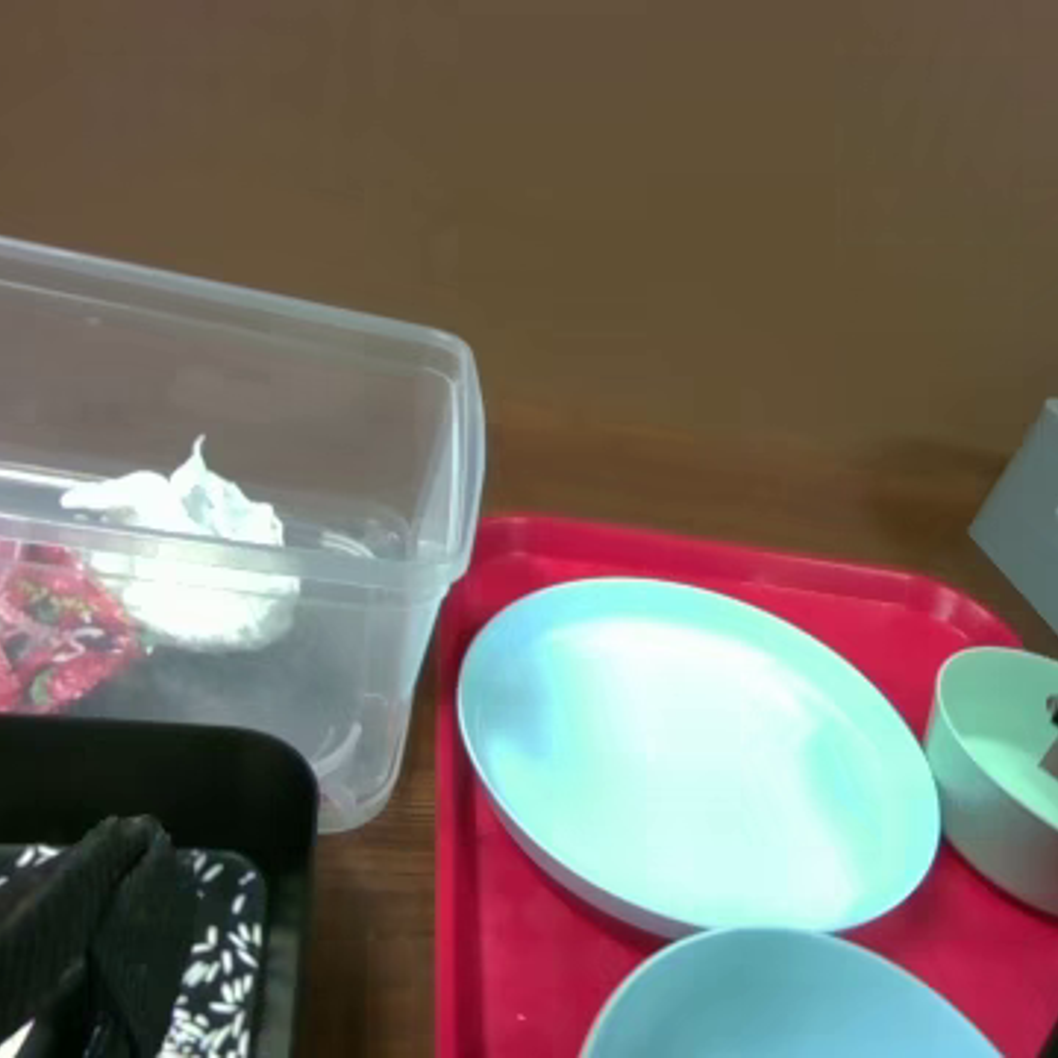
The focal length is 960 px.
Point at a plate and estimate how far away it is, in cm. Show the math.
Pixel: (700, 765)
Opposite edges: (471, 758), (924, 758)
Apparent size = 924 − 471 = 453 px
Physical size ≈ 17.6 cm
Distance = focal length × physical size / apparent size = 960 × 17.6 / 453 = 37.3 cm
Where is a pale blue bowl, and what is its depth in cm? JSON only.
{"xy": [747, 994], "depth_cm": 25.2}
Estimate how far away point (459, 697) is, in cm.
33.9
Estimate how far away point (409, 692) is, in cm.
28.4
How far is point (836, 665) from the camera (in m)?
0.418
